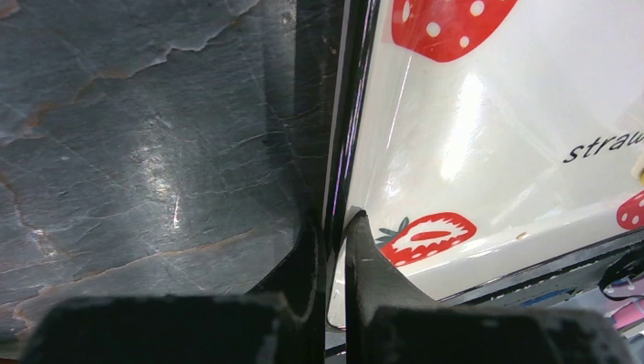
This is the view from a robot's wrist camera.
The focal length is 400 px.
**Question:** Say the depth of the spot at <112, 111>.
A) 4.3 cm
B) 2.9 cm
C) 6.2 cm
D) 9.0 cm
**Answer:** D)

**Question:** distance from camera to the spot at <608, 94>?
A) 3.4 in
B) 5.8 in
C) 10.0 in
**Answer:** B)

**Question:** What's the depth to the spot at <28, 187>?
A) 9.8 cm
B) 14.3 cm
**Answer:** A)

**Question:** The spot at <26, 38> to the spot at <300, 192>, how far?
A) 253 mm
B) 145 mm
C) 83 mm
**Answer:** C)

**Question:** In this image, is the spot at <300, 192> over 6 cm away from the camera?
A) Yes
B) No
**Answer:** A)

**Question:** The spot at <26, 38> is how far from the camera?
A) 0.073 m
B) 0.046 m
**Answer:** A)

